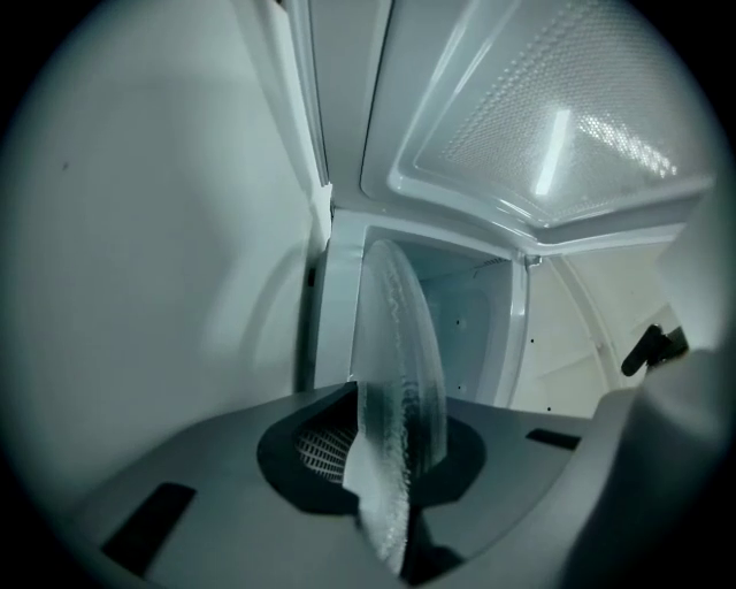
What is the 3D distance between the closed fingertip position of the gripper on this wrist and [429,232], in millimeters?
126

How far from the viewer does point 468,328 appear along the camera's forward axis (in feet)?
0.844

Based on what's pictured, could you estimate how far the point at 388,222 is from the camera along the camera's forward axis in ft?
0.464

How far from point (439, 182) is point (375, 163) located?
0.155ft

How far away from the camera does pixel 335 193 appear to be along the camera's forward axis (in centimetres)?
11.0

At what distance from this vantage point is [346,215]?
0.137 m

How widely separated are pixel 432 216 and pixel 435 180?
0.116 ft

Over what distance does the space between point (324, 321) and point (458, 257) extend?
6.95 inches

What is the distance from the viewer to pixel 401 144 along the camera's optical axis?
0.061 m

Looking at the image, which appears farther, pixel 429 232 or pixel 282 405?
pixel 429 232

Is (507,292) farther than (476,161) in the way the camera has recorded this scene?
Yes

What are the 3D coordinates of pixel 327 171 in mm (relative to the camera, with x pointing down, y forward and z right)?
(-70, 86, -24)

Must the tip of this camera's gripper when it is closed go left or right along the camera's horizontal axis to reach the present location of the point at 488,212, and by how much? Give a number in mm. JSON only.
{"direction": "right", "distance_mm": 83}

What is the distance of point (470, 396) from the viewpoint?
0.214 m

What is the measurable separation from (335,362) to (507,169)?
17.7 centimetres

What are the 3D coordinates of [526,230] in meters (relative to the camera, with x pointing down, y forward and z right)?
(-0.057, 0.118, 0.139)

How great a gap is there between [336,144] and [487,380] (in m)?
0.267

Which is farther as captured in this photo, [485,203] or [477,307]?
[477,307]

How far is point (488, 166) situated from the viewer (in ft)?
0.240

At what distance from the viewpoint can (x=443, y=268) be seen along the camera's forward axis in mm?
279

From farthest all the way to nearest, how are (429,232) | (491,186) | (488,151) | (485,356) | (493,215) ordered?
(485,356) > (429,232) > (493,215) > (491,186) > (488,151)

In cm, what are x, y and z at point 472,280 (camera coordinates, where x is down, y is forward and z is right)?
(-2.3, 24.4, 15.8)

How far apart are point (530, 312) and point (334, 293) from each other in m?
0.229

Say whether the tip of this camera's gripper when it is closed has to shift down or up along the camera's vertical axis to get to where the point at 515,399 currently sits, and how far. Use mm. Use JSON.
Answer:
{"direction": "down", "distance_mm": 82}

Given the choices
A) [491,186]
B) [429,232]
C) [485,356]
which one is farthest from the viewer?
[485,356]

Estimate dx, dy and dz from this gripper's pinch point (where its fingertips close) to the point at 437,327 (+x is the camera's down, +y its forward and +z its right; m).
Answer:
(0.016, 0.244, 0.138)

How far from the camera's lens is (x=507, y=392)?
16.3 centimetres
